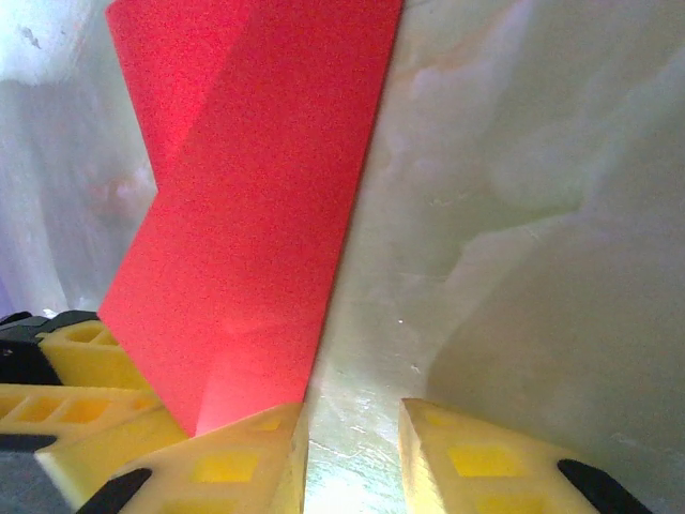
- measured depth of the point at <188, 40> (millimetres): 98
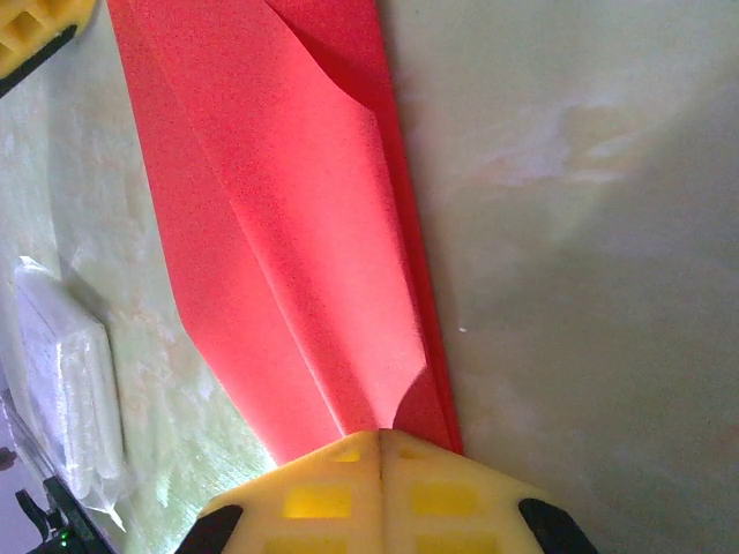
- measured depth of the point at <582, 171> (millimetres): 57
